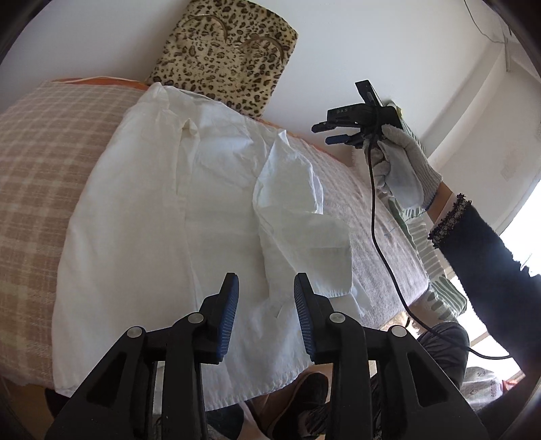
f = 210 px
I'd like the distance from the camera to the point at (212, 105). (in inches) 15.4 in
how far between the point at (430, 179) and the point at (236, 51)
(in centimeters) 54.4 cm
